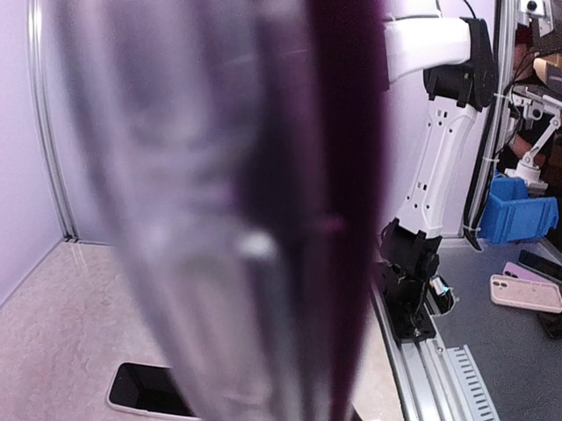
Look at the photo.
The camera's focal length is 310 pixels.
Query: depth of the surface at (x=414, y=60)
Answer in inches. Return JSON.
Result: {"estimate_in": 9.9}
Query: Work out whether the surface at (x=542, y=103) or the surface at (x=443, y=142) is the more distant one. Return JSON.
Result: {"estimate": "surface at (x=542, y=103)"}
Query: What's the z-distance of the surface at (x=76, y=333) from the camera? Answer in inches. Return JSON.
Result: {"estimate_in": 15.8}
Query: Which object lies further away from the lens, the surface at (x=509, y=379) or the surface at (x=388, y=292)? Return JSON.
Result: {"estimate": "surface at (x=388, y=292)"}
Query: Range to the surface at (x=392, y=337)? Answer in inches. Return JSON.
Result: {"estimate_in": 16.8}
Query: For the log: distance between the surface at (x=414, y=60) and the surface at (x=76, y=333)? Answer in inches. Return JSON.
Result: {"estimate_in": 23.3}
